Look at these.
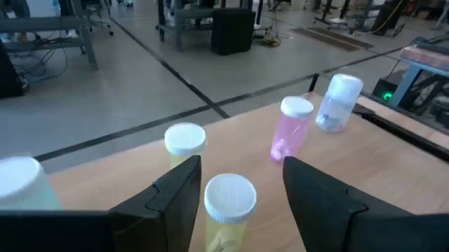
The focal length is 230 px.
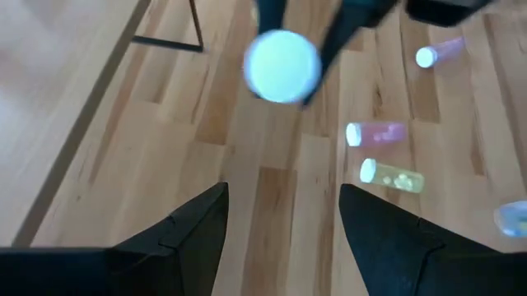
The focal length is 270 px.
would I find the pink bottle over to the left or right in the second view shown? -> right
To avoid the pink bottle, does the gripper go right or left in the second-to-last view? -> left
